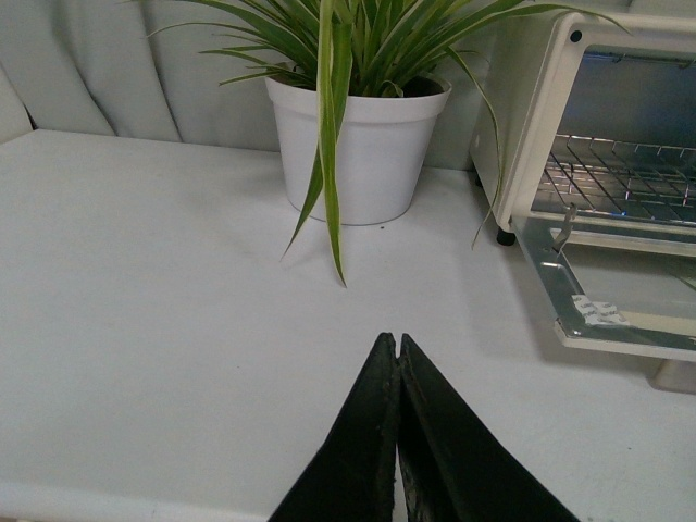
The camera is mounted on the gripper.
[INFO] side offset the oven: 240 mm right
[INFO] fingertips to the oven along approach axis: 285 mm
